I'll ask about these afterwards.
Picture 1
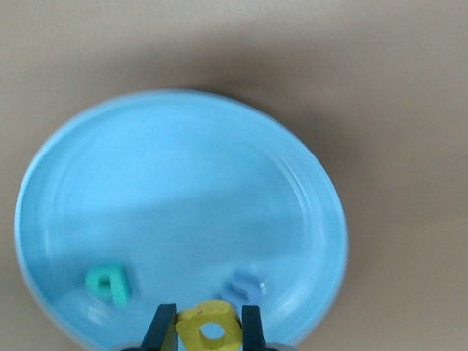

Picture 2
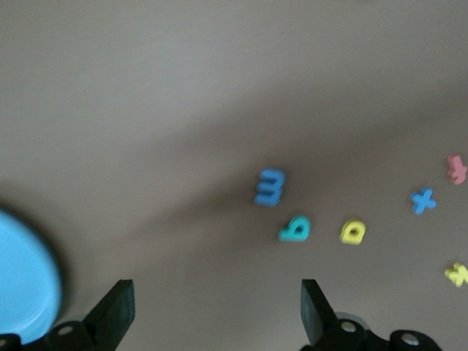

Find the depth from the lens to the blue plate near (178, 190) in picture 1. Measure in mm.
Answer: 228 mm.
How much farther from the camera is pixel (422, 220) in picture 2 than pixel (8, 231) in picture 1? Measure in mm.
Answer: 90 mm.
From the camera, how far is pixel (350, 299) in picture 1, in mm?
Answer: 264 mm.
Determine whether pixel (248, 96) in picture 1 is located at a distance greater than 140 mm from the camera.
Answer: Yes.
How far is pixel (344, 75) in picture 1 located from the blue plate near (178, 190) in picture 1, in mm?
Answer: 114 mm.
